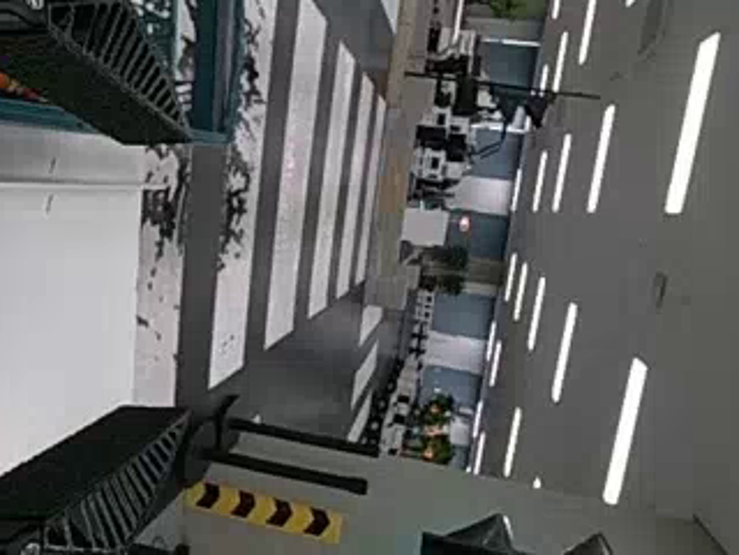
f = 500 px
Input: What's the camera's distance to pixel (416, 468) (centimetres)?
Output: 301.1cm
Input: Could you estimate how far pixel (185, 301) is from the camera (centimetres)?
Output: 222.4cm
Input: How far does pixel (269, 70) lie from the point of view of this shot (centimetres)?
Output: 268.9cm
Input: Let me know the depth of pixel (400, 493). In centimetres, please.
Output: 275.5cm
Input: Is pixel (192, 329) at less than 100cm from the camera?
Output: no
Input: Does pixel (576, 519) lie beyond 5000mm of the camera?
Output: no
